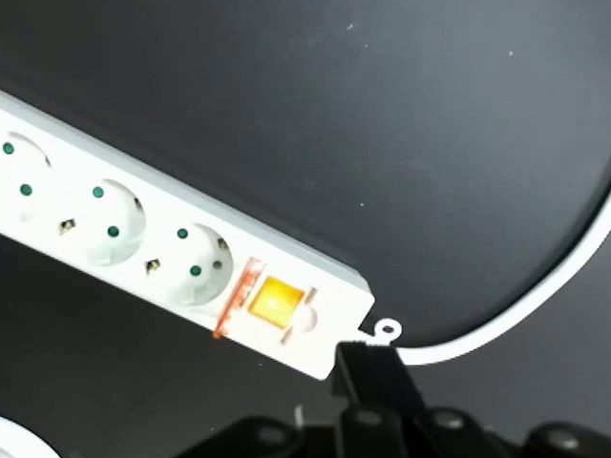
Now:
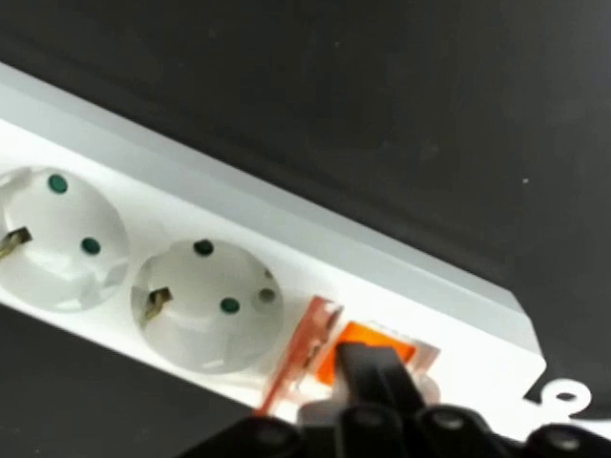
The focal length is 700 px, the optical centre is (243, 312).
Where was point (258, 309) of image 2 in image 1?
[212, 272]
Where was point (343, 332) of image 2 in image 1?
[264, 283]
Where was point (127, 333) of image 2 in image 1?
[135, 282]
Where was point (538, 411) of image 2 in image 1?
[373, 340]
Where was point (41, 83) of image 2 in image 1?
[85, 134]
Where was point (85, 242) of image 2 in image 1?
[110, 229]
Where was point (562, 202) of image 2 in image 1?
[382, 217]
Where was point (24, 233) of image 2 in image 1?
[72, 222]
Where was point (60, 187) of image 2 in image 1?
[98, 195]
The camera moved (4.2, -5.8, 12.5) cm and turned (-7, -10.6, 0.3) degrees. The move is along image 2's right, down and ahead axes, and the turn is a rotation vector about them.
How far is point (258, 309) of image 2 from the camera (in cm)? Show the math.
Same point in image 1: (212, 272)
Lens distortion: small
Corrected for the turn = (212, 272) rotated by (7, 10.6, -0.3) degrees = (342, 184)
Parallax in y = 184 - 309 = -125 px
Pixels from centre = 184 - 312 = -128 px
Depth = (focal length * move down - pixels from centre * move ahead) / parallax = (700 * (-5.8) - (-128) * 12.5) / (-125) = (-4060 - (-1600)) / (-125) = -2460 / (-125) = 19.7 cm
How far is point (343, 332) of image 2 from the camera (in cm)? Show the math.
Same point in image 1: (264, 283)
Lens distortion: small
Corrected for the turn = (264, 283) rotated by (7, 10.6, -0.3) degrees = (397, 194)
Parallax in y = 194 - 332 = -138 px
Pixels from centre = 194 - 312 = -118 px
Depth = (focal length * move down - pixels from centre * move ahead) / parallax = (700 * (-5.8) - (-118) * 12.5) / (-138) = (-4060 - (-1475)) / (-138) = -2585 / (-138) = 18.7 cm
